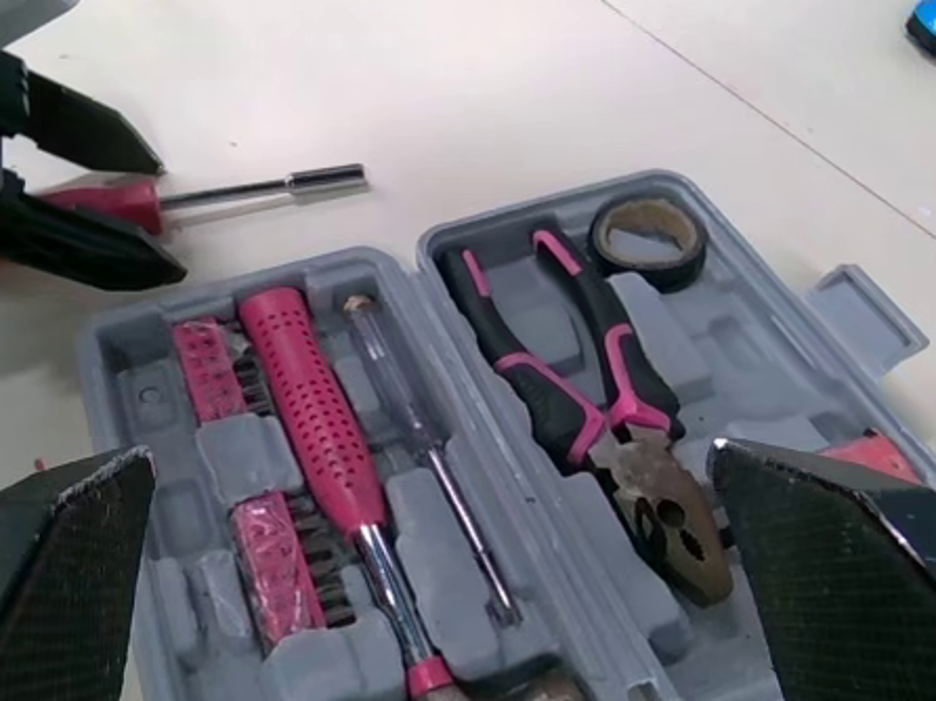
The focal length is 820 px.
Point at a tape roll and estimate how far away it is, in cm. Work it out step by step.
Location: (647, 215)
Edge pixels: (597, 221), (703, 260)
Size in the image = √((703 − 597)² + (260 − 221)²) = 113 px
Actual size ≈ 4.2 cm
Distance from the camera = focal length × actual size ÷ size in the image = 820 × 4.2 ÷ 113 = 30.5 cm
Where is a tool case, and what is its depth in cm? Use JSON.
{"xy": [769, 366], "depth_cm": 27.6}
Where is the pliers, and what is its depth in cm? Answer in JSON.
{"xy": [620, 443], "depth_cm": 25.8}
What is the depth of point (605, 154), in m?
0.358
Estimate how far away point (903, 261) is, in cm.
31.6
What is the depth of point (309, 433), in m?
0.263
